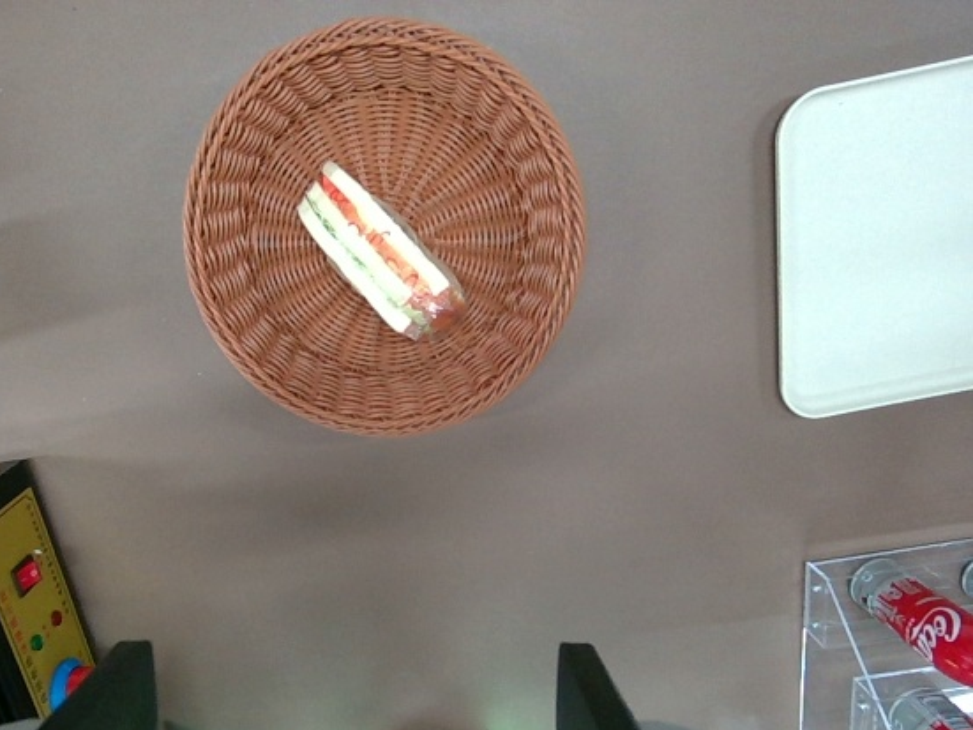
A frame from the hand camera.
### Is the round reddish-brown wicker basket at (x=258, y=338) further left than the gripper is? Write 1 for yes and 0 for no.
1

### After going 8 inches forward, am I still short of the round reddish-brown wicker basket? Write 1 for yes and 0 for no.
1

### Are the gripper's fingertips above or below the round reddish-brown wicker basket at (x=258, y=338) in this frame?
In the frame, the gripper's fingertips are below the round reddish-brown wicker basket at (x=258, y=338).

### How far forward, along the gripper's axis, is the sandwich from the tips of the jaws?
Close to 12.5 inches.

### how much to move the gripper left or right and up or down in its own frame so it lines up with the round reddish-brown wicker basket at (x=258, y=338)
Go 4.2 inches left and 2.5 inches up.

